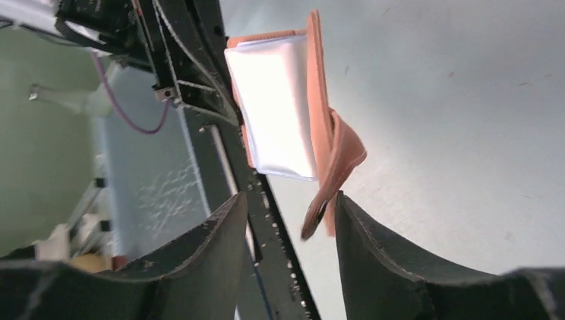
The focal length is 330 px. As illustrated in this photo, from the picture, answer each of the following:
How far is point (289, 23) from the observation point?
1.458 ft

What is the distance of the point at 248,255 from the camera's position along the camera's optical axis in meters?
0.448

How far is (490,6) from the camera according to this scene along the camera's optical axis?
27.3 cm

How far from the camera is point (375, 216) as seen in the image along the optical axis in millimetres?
327

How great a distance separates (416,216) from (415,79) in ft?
0.430

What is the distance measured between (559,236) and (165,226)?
0.575 metres

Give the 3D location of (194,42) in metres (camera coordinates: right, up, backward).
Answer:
(-0.071, 0.094, -0.265)

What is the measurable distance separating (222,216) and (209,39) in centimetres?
19.8

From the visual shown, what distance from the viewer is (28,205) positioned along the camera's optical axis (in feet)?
5.312

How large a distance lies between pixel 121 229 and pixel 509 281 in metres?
0.834

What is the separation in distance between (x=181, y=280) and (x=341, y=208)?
8.2 cm

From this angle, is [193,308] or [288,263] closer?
[193,308]

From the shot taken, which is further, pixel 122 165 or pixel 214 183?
pixel 122 165

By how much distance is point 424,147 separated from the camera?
0.300 metres

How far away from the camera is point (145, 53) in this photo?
1.251 feet

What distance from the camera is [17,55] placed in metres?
1.116

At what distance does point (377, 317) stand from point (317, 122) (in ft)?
0.375

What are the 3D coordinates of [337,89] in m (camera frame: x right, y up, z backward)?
(0.064, 0.081, -0.377)

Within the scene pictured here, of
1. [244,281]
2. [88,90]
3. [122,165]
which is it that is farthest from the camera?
[88,90]

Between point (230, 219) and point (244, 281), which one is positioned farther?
point (244, 281)

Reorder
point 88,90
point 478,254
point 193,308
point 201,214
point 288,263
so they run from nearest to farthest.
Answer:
point 193,308, point 478,254, point 288,263, point 201,214, point 88,90

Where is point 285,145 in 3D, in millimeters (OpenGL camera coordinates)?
(3, 10, -236)

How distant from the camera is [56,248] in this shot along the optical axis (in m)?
0.948
